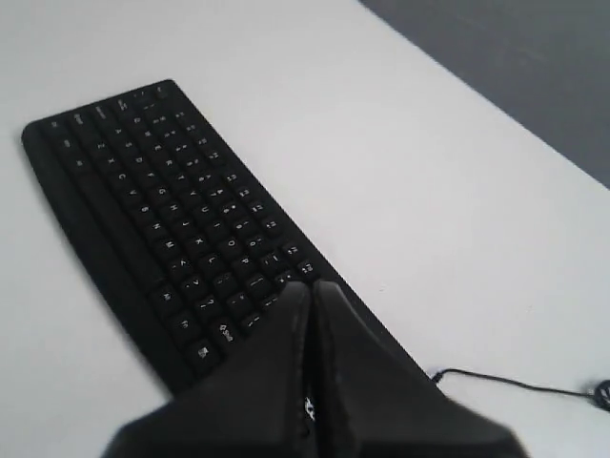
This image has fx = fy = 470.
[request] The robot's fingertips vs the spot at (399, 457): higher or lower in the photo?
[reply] The robot's fingertips are higher in the photo.
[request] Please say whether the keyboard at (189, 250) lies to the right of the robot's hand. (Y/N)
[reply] N
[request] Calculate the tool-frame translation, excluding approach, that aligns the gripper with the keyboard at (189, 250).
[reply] Move the gripper 0.084 m to the left and 0.075 m down.
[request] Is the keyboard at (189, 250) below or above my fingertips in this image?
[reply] The keyboard at (189, 250) appears above the fingertips in the image.
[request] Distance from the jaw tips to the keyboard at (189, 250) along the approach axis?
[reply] I'd say 0.213 m.
